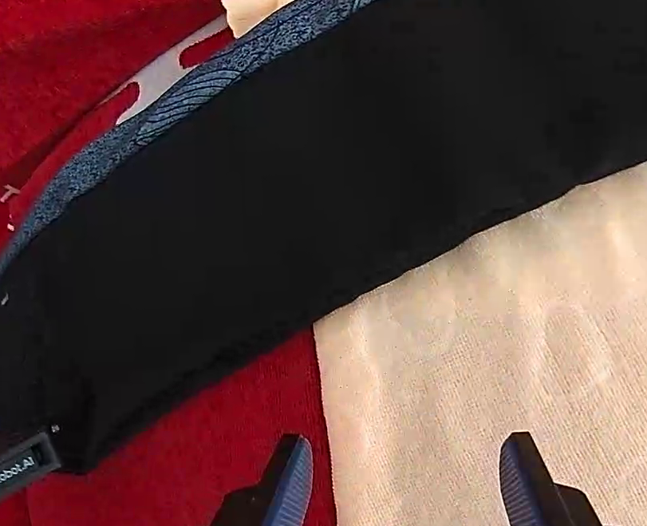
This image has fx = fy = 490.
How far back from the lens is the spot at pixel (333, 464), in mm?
191 millimeters
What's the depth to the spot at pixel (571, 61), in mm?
170 millimeters
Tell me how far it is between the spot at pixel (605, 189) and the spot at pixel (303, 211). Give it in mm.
125 millimeters
